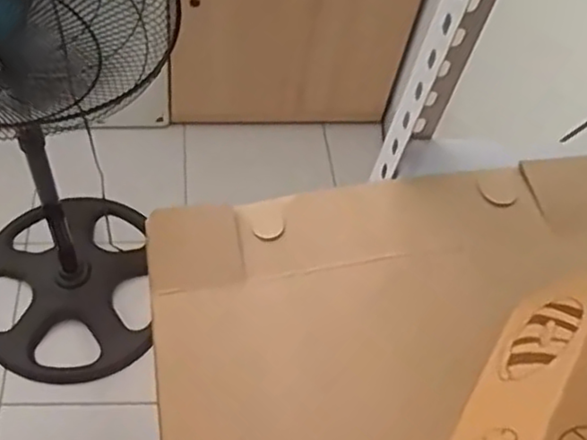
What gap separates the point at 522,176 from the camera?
17.48 inches

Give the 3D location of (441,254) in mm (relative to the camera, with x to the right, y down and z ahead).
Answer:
(84, 19, 417)

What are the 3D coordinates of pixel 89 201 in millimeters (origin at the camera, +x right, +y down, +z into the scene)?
(-493, -45, 1553)

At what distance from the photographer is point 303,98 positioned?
1751 mm

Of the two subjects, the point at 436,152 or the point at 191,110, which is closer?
the point at 436,152

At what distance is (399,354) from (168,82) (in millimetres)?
1451

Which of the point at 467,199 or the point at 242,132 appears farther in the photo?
the point at 242,132

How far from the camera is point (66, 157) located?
1.574 meters

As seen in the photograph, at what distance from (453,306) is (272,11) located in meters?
1.265

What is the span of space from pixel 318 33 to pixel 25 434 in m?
1.112

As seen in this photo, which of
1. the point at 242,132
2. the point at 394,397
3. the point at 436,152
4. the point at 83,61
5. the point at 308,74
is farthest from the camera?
the point at 242,132

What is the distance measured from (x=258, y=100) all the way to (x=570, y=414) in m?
1.560

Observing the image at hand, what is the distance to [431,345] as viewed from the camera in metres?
0.405

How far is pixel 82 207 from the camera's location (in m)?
1.548

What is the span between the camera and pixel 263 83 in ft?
5.630

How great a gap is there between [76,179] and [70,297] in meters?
0.304

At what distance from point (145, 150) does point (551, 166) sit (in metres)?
1.555

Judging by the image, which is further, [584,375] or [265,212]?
[265,212]

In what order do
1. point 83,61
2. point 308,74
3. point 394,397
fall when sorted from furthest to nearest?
point 308,74 → point 83,61 → point 394,397

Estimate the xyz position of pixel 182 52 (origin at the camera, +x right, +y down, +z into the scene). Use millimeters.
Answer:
(-281, -427, 1635)

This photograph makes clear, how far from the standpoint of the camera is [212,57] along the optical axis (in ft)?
5.419

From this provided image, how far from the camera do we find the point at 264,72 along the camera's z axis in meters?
1.693

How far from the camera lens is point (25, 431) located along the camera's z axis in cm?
134.3
